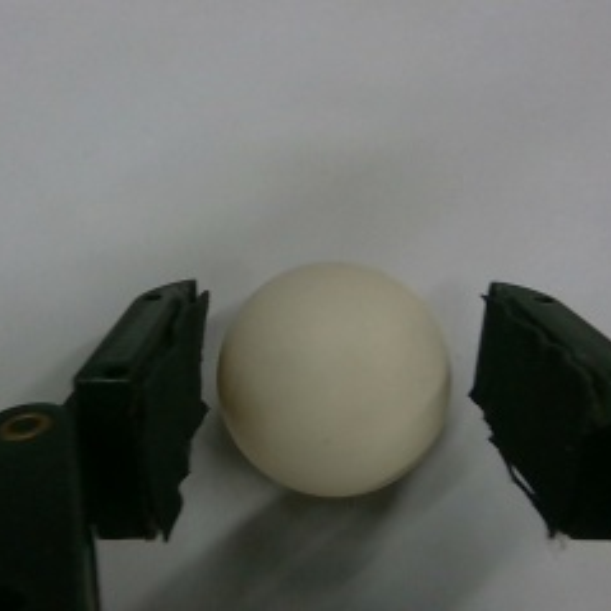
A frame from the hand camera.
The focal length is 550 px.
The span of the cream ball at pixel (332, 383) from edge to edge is 33 millimetres.
